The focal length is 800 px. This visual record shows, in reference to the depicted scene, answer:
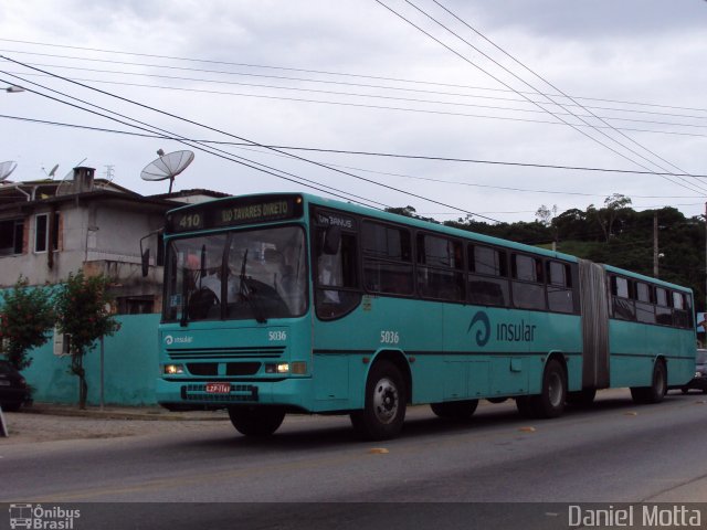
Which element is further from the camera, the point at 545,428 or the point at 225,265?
the point at 545,428

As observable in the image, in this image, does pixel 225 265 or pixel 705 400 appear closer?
pixel 225 265

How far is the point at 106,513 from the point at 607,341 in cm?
1468

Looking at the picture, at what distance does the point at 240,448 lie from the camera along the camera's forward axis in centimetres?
1133

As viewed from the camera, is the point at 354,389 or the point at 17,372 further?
the point at 17,372

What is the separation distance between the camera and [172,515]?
6.77 m

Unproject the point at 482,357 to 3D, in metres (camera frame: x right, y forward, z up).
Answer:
(2.28, 14.25, -1.64)

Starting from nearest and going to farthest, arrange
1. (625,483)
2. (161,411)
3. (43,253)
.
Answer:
(625,483) < (161,411) < (43,253)

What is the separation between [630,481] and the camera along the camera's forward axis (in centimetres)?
866

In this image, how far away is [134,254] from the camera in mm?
29109

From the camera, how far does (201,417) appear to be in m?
17.6

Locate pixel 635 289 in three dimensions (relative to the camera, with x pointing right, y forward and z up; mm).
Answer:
(7423, 21141, -654)

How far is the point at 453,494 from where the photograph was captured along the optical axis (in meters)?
7.83

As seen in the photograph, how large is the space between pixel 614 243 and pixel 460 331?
5451 centimetres

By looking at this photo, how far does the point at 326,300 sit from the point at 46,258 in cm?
2054

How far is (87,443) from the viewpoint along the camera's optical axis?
12.5 metres

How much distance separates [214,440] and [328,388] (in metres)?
2.91

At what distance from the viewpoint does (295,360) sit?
10.4 meters

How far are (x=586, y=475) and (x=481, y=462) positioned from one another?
4.55 feet

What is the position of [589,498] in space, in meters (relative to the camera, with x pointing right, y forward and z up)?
(2.26, 7.71, -2.24)

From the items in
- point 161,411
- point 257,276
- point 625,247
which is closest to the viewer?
point 257,276

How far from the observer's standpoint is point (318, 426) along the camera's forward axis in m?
15.3

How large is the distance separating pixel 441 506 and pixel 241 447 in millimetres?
4869
